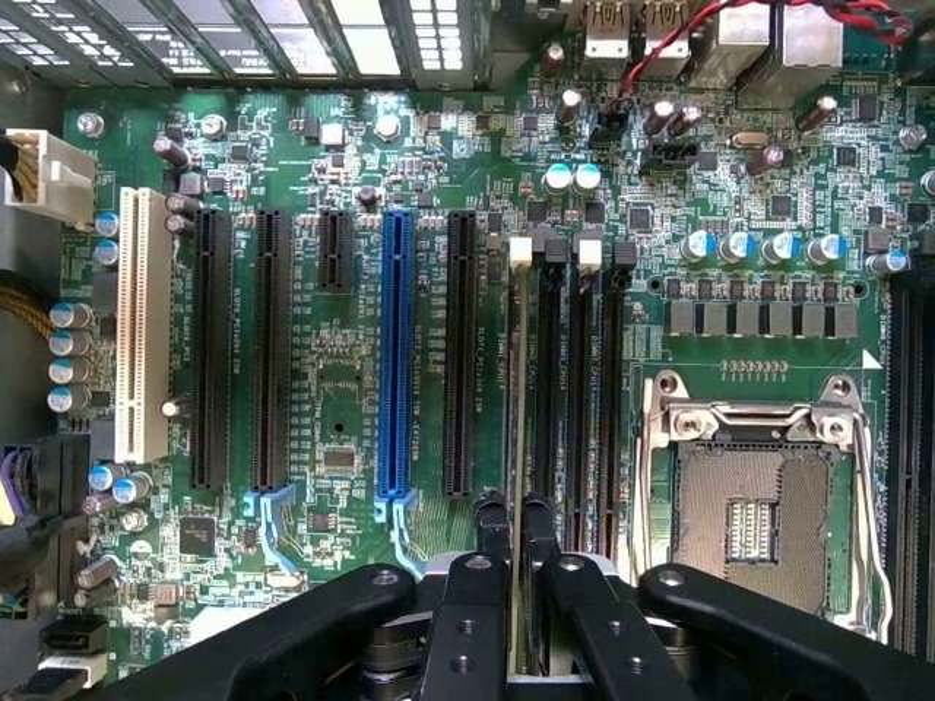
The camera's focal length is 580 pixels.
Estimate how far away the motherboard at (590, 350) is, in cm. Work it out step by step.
True size ≈ 26.3 cm
Edges: (90, 375), (888, 336)
Size in the image = √((888 - 90)² + (375 - 336)²) = 799 px
Distance from the camera = focal length · true size / size in the image = 580 · 26.3 / 799 = 19.1 cm
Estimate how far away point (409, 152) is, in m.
0.19
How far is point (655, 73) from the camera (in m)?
0.18
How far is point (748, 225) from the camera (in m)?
0.19
